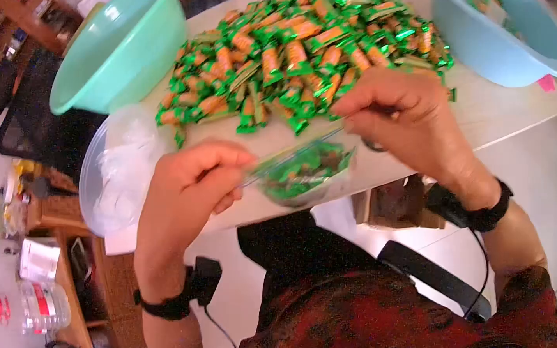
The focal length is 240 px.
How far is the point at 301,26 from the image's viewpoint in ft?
1.029

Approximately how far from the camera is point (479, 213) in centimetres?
17.6

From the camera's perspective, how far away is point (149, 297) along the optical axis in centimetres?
18.5

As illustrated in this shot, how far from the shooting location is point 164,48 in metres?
0.465

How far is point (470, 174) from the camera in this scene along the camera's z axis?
0.145 metres

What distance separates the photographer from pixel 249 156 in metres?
0.207

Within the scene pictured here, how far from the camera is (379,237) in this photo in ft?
3.202

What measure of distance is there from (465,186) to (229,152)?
0.652ft

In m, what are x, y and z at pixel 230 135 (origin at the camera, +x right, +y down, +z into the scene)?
(-0.081, -0.065, 0.398)

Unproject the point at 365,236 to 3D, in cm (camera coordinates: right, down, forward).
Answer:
(39.1, 28.2, 99.7)

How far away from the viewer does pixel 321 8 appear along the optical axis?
319 mm

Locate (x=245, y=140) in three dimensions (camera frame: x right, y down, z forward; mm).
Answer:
(-55, -54, 390)

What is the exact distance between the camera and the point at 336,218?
1.032 meters
